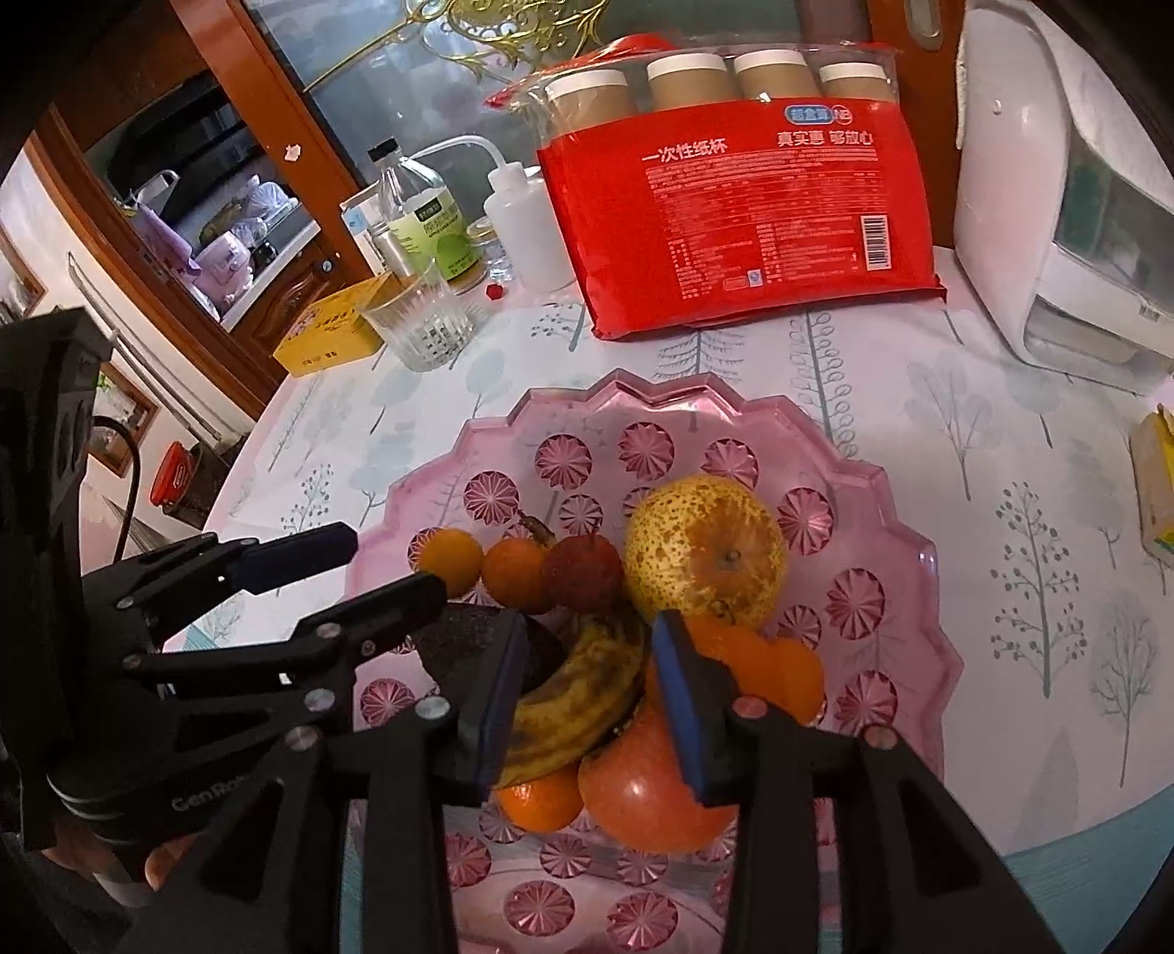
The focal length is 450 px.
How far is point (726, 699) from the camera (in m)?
0.082
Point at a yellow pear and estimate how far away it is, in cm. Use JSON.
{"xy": [700, 547], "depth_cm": 15.7}
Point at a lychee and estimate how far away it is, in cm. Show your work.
Position in the image: (582, 572)
Opposite edges: (543, 577), (623, 571)
Size in the image = √((623 - 543)² + (577 - 571)²) = 80 px
True size ≈ 3.4 cm
Distance from the camera = focal length · true size / size in the image = 450 · 3.4 / 80 = 19.1 cm
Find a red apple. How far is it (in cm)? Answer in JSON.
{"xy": [644, 793], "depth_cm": 13.1}
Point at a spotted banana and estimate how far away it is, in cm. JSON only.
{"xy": [579, 697], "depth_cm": 15.2}
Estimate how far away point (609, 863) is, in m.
0.149
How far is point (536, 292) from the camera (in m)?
0.398
